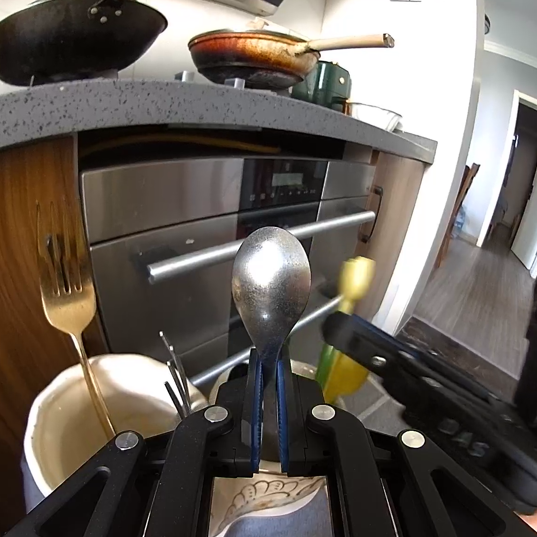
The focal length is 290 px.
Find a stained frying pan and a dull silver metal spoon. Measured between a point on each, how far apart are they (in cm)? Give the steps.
Stained frying pan: pixel (269, 59), depth ≈ 46.4 cm
Dull silver metal spoon: pixel (271, 277), depth ≈ 10.1 cm
Gap in the image plane ≈ 46.6 cm
Depth gap = 46.4 − 10.1 = 36.3 cm
Distance = √(gap in the image plane² + depth gap²) = √(46.6² + 36.3²) = 59.1 cm
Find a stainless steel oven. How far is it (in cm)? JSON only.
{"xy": [149, 214], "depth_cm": 28.5}
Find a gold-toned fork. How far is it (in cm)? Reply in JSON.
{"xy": [68, 296], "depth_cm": 10.8}
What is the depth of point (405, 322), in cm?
126.6
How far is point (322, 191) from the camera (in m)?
0.494
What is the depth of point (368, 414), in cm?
28.4
